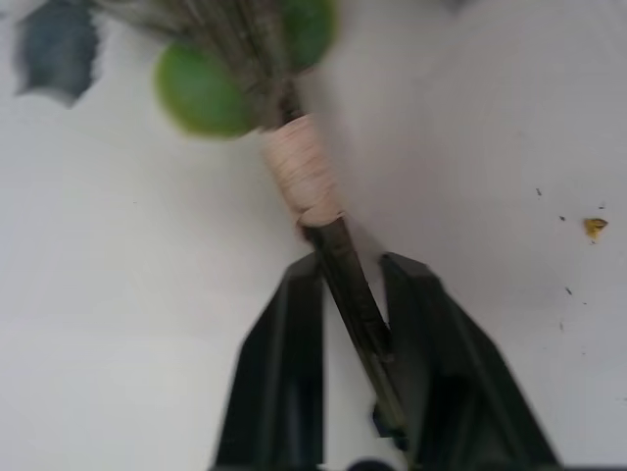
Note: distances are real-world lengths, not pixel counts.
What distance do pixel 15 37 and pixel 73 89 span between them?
0.075ft

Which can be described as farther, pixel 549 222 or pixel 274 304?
pixel 549 222

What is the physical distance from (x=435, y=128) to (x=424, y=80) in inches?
0.51

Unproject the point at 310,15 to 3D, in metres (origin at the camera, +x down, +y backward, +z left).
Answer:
(-0.057, -0.098, 0.001)

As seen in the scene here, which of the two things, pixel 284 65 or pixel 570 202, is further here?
pixel 570 202

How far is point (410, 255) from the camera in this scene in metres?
0.108

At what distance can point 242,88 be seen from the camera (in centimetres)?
8.7

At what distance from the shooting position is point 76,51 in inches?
4.25

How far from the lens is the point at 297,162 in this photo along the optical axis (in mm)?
90

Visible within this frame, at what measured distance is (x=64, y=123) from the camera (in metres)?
0.110

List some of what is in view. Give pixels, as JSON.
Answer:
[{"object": "pale wrapped band", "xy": [301, 169]}]

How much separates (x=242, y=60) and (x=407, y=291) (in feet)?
0.204

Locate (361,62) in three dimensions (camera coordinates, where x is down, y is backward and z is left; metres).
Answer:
(-0.047, -0.103, -0.013)

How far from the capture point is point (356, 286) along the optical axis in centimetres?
9.4

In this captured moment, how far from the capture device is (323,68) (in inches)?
4.02

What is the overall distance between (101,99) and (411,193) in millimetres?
91

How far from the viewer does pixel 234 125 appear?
10.1 cm
